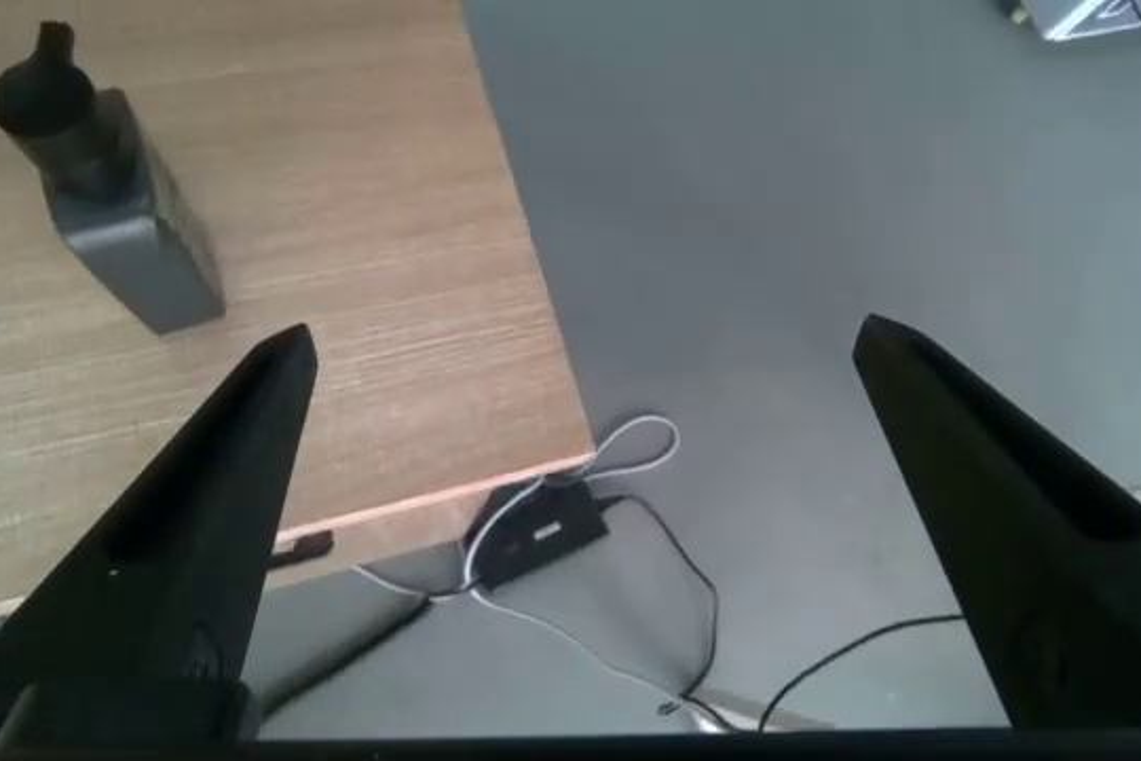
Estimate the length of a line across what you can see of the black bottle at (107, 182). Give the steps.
Real size: about 4.1 cm
Endpoints: (51, 215), (155, 155)
Size in the image = sqrt((155 - 51)^2 + (215 - 155)^2) = 120 px
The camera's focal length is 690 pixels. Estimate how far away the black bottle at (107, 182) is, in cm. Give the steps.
Distance = focal length * real size / size in the image = 690 * 4.1 / 120 = 23.6 cm
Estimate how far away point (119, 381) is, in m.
0.319
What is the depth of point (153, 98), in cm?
36.1
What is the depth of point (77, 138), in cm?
21.1
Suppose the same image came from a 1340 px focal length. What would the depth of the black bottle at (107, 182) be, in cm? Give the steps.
Distance = focal length * real size / size in the image = 1340 * 4.1 / 120 = 45.8 cm
